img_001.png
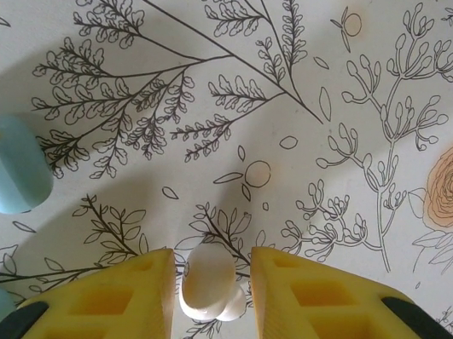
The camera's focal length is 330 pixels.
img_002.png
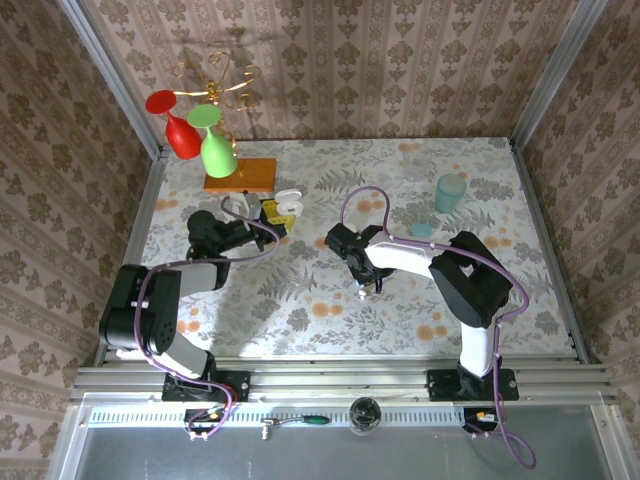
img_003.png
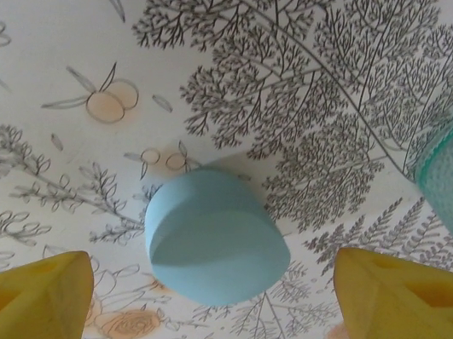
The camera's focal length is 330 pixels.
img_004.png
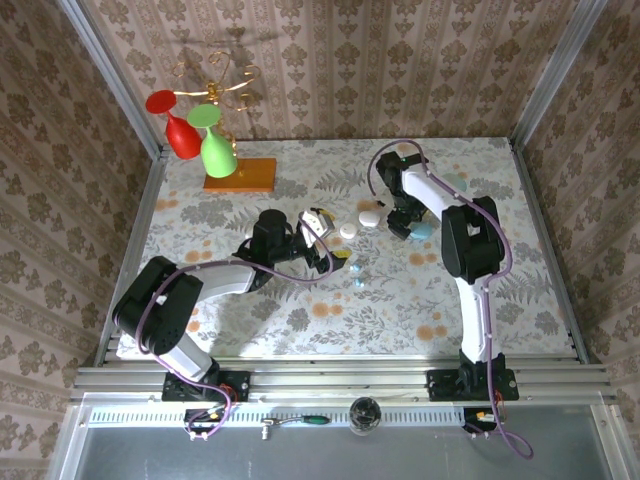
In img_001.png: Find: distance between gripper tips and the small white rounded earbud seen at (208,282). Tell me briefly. approx 0.5 centimeters
